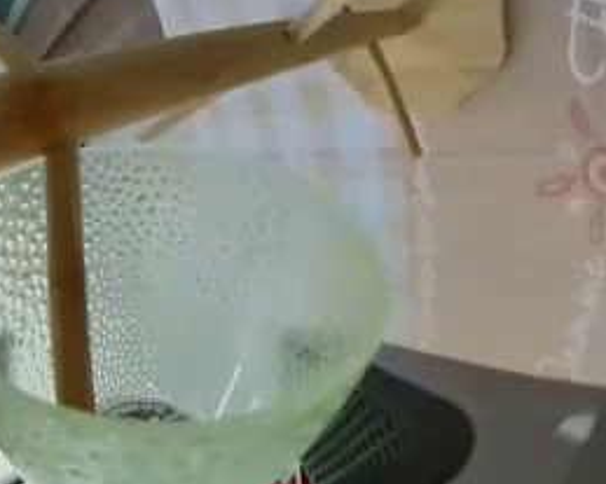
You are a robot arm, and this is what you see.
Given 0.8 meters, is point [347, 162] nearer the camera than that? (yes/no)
yes
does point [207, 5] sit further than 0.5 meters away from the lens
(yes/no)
no
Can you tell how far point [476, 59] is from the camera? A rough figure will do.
Depth: 0.26 meters.
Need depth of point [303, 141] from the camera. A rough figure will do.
The depth is 0.38 meters.
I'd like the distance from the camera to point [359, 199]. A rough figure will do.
I'd say 0.39 meters.
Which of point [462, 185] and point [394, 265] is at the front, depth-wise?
Point [462, 185] is closer.
